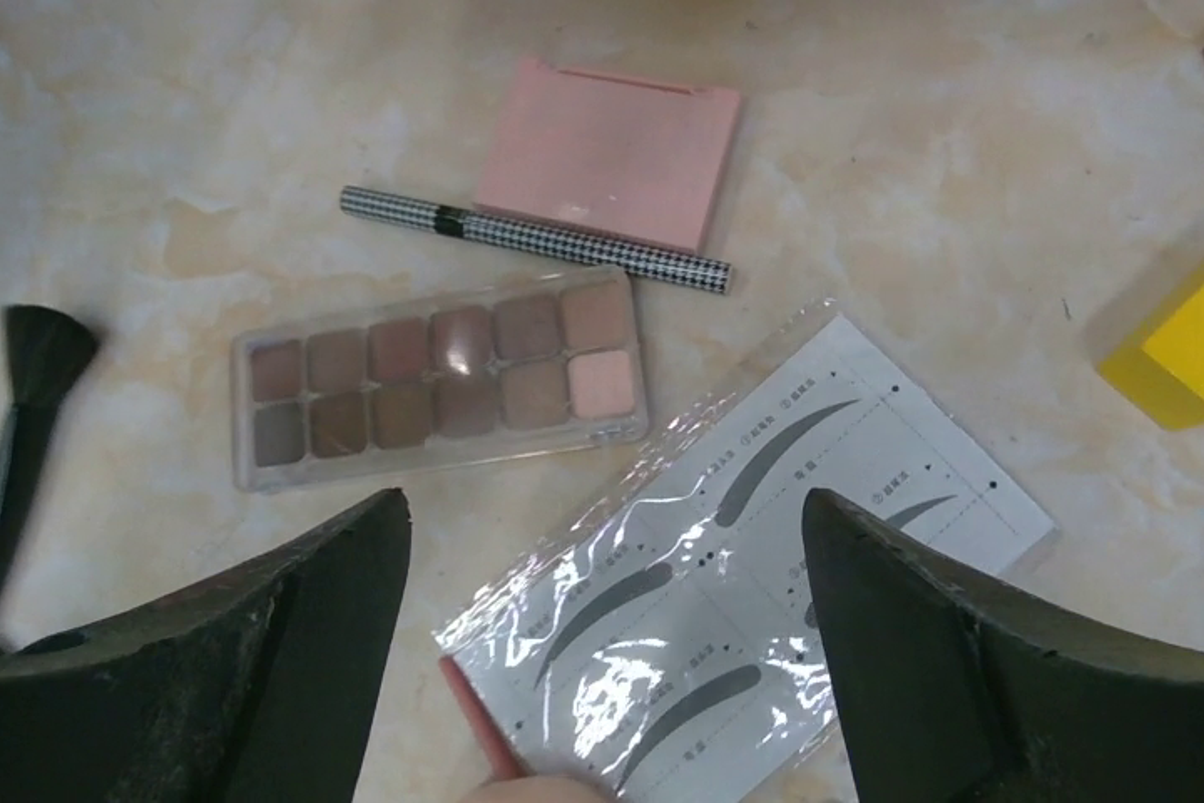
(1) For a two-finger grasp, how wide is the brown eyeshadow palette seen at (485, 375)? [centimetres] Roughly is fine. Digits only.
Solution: 5
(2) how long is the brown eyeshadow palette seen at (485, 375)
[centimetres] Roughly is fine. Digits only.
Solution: 14
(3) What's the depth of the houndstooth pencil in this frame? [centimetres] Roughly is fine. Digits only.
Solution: 22
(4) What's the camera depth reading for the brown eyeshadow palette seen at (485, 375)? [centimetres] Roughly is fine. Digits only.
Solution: 22
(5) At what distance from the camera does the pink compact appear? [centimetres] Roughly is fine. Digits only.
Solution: 22
